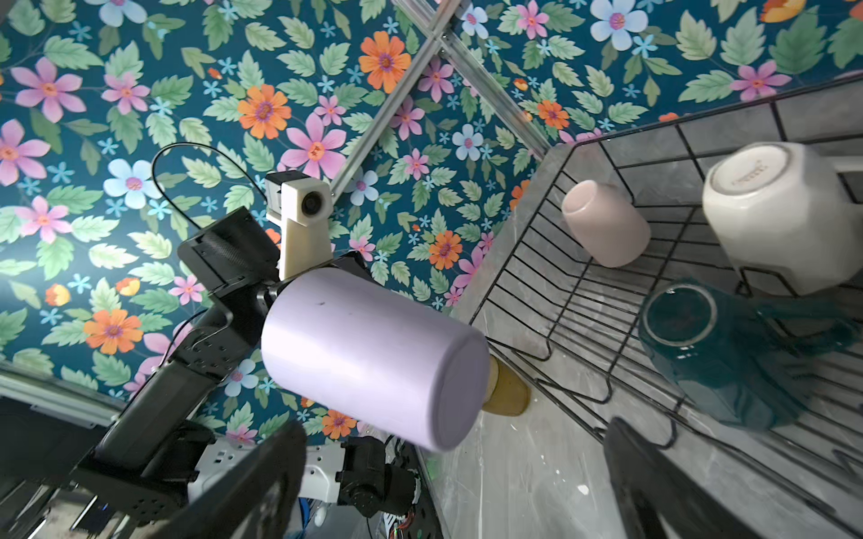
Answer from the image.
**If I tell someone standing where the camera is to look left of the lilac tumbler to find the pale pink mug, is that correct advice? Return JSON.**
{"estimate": "no"}

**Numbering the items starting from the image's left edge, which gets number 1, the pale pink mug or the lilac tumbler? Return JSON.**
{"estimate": "the lilac tumbler"}

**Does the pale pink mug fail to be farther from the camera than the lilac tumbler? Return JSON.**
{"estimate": "no"}

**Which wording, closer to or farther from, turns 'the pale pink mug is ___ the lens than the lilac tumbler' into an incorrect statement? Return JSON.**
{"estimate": "closer to"}

